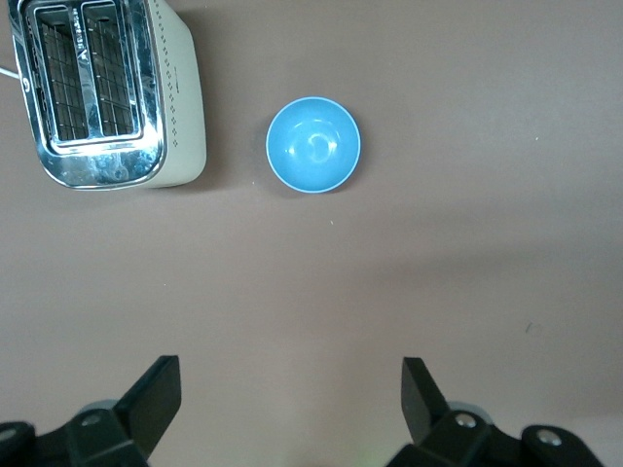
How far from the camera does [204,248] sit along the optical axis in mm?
619

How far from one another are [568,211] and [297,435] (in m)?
0.588

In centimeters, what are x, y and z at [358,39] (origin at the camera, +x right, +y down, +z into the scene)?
(6.7, -30.1, 56.9)

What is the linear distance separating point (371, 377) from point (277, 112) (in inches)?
18.28

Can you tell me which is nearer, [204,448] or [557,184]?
[557,184]

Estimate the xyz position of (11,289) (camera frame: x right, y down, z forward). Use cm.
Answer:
(-51.7, 8.8, 63.7)

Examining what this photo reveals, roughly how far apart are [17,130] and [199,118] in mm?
313

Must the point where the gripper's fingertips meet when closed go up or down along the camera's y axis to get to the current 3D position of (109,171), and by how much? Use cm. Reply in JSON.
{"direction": "up", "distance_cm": 13.8}

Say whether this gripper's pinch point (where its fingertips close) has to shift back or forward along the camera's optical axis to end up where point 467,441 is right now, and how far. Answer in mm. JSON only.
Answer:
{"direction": "back", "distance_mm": 68}

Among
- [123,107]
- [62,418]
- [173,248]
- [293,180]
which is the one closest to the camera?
[123,107]

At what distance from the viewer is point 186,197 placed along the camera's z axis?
608 millimetres

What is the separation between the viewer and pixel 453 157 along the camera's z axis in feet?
1.933

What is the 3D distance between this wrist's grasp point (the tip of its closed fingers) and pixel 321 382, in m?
0.519

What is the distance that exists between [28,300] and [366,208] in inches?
23.34

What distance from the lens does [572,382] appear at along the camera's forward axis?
63.7 cm

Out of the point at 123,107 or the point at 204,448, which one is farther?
the point at 204,448

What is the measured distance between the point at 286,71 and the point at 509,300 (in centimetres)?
51.4

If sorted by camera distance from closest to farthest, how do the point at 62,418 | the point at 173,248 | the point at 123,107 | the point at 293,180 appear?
the point at 123,107 < the point at 293,180 < the point at 173,248 < the point at 62,418

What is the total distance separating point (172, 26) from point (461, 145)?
0.441m

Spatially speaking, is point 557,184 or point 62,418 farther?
point 62,418

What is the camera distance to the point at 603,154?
582mm

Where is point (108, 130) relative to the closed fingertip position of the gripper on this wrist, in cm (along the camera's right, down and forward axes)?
(-22.7, -18.5, 26.7)

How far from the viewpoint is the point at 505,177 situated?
0.591 m

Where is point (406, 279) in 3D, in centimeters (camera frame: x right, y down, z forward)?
(15.0, 6.9, 61.8)

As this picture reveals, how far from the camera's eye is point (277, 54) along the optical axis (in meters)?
0.576

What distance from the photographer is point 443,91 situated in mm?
576

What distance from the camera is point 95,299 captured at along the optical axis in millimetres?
636
